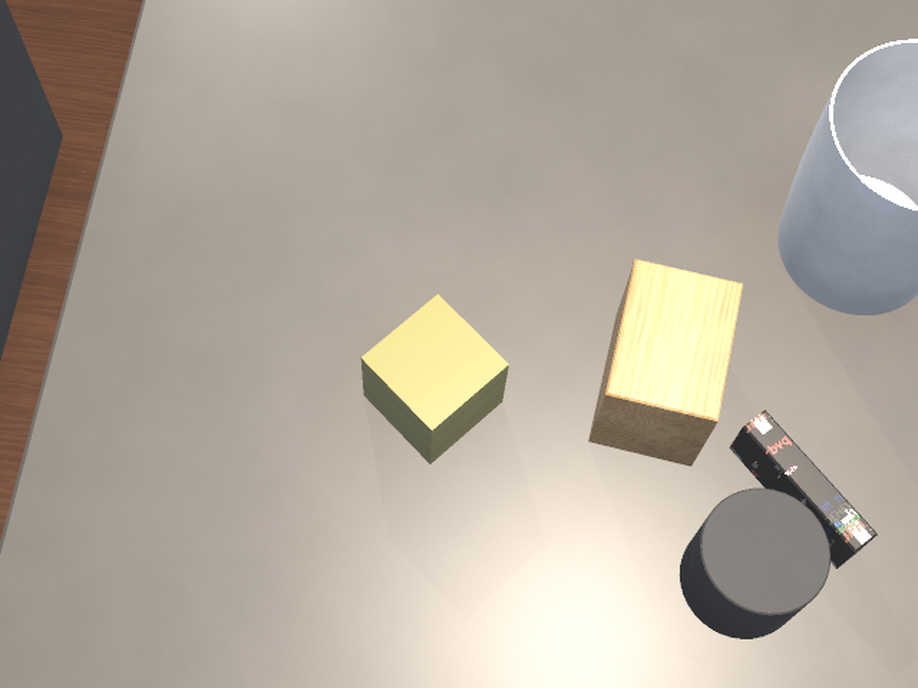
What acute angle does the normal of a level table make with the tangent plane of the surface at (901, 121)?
~2°.
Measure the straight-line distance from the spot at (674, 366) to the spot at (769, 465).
~2 inches.
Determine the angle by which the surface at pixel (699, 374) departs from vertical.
~90°.
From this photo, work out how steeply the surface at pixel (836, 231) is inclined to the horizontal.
~89°.
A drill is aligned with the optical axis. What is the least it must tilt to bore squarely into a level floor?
~23°.
